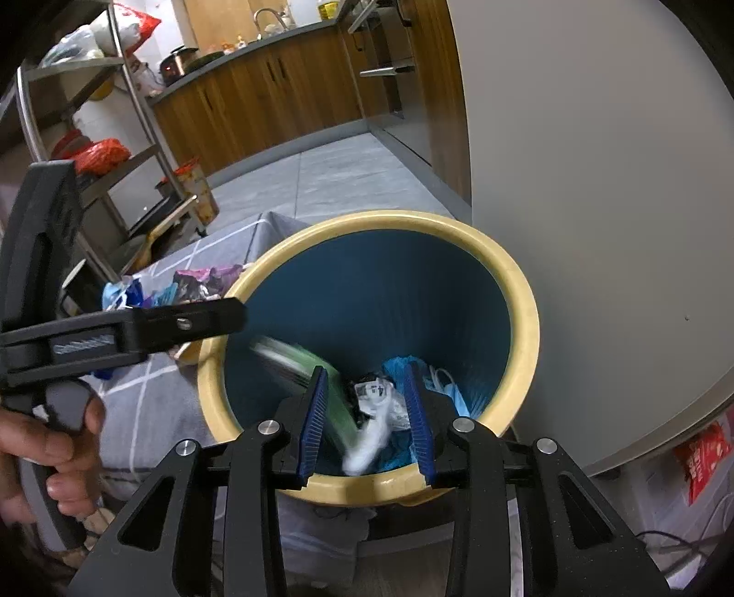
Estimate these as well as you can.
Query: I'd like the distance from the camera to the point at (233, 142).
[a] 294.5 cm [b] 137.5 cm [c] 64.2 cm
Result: [b] 137.5 cm
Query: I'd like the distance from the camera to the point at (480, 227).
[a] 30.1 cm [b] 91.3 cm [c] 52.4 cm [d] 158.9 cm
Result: [a] 30.1 cm
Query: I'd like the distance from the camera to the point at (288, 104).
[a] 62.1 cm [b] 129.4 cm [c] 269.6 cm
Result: [b] 129.4 cm
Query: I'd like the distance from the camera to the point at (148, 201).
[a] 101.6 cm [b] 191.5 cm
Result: [a] 101.6 cm
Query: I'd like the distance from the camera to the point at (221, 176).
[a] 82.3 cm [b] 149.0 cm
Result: [b] 149.0 cm
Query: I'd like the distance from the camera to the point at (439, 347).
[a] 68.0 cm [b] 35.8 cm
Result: [b] 35.8 cm
